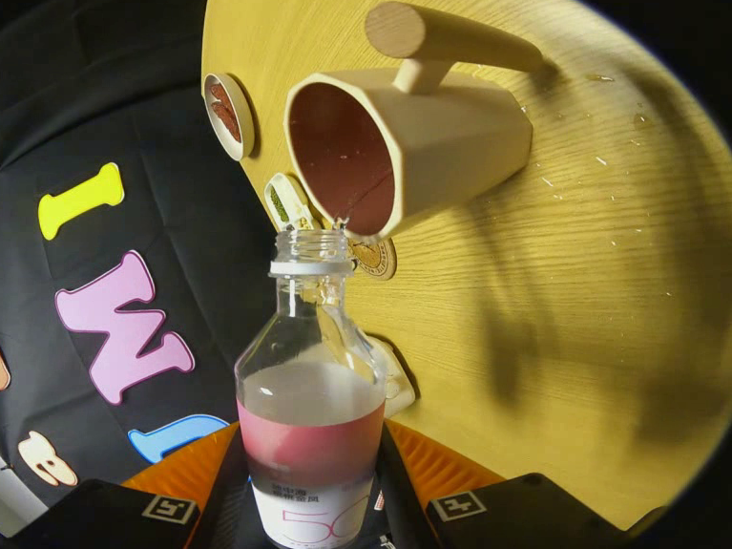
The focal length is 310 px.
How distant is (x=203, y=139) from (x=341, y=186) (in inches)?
30.14

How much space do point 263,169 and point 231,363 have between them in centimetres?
47.2

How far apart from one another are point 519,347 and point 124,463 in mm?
890

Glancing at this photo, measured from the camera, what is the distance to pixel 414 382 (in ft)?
1.319

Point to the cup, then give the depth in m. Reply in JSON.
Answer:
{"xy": [408, 152], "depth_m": 0.103}

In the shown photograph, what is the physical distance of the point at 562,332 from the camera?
19.1cm

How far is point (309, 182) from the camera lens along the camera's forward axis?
172 millimetres

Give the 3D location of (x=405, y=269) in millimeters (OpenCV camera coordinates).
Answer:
(40, -6, 317)

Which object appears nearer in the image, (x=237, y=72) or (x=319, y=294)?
(x=319, y=294)

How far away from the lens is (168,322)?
1.925 feet

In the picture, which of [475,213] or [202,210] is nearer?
[475,213]

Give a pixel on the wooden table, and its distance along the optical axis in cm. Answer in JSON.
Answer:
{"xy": [556, 276], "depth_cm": 18.1}

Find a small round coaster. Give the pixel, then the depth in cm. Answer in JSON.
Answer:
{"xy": [380, 259], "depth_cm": 34.1}

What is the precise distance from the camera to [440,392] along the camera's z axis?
14.14 inches

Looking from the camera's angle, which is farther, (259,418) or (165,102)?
(165,102)

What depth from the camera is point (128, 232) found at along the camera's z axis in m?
0.587

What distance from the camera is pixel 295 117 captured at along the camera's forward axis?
0.145 meters

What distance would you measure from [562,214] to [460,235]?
0.298ft

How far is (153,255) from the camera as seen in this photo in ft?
1.971

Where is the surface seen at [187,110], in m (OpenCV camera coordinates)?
(-0.498, -0.583, 0.698)
